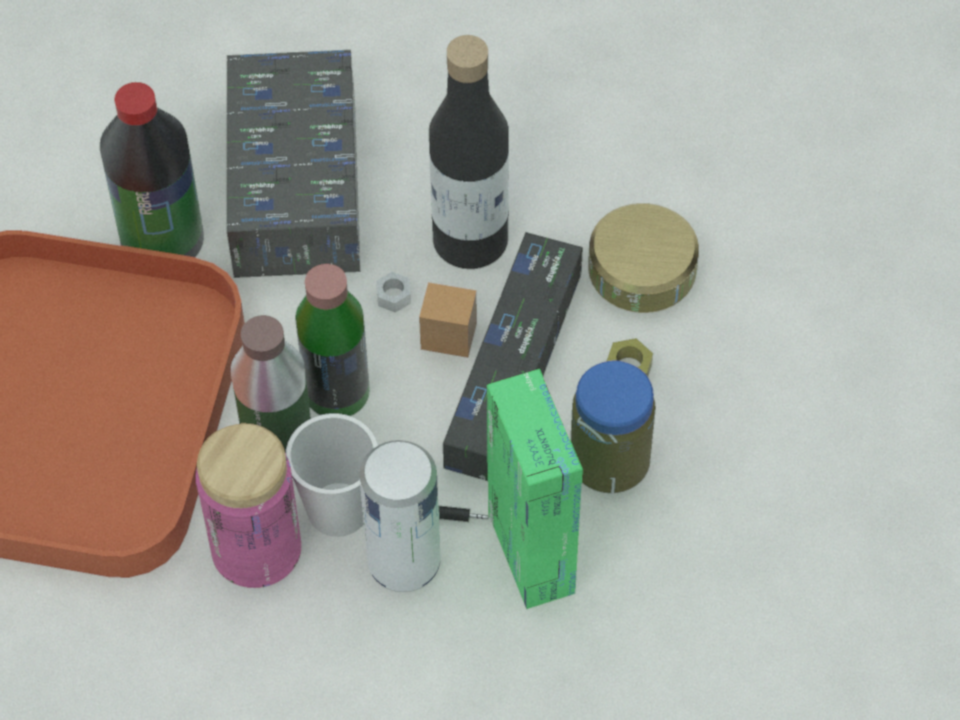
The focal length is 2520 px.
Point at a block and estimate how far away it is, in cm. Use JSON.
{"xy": [448, 319], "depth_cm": 188.5}
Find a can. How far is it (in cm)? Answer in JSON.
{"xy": [401, 515], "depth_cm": 171.3}
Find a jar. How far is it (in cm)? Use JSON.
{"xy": [248, 505], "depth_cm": 171.2}
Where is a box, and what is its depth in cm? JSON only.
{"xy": [514, 341], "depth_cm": 188.2}
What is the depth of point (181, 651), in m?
1.790
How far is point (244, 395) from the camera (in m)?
1.778
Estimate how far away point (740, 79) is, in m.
2.063
